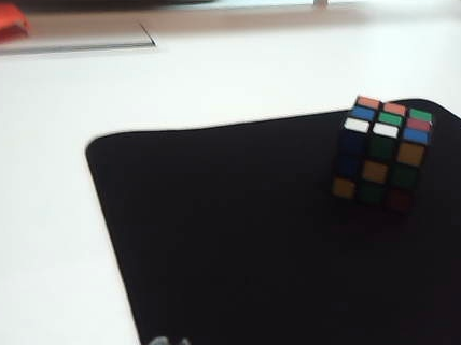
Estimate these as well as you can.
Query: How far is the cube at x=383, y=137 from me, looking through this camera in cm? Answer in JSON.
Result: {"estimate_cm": 33.2}
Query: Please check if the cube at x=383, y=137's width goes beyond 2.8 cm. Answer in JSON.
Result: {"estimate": true}
